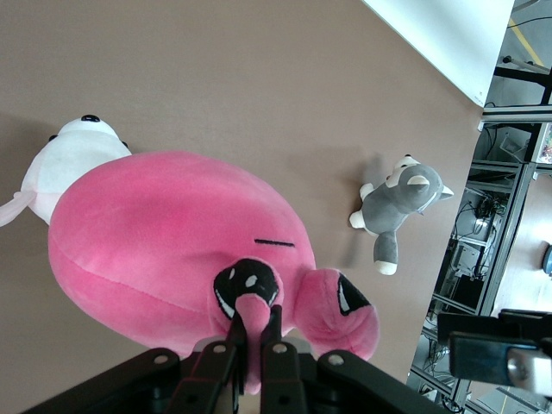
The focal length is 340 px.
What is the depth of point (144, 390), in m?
0.102
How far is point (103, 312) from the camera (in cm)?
16.5
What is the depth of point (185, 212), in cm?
18.0
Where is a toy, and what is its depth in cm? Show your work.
Position in the image: (171, 241)
Edge pixels: (49, 252), (313, 255)
Apparent span = sqrt((313 - 49)^2 + (255 - 252)^2) = 264 px
Real span ≈ 14.3 cm
Distance = focal length * real span / apparent span = 340 * 14.3 / 264 = 18.4 cm
